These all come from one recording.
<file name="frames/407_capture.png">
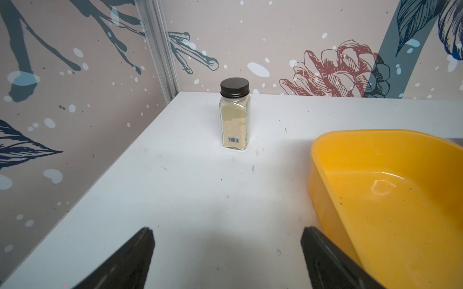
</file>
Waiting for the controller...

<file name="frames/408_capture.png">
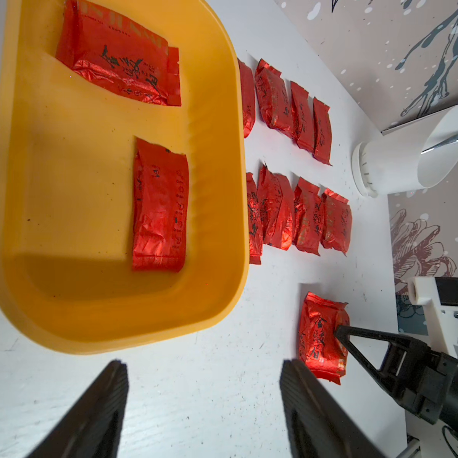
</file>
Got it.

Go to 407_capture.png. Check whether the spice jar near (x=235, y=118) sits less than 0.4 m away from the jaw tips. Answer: yes
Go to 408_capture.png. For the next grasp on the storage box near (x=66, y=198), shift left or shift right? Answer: Left!
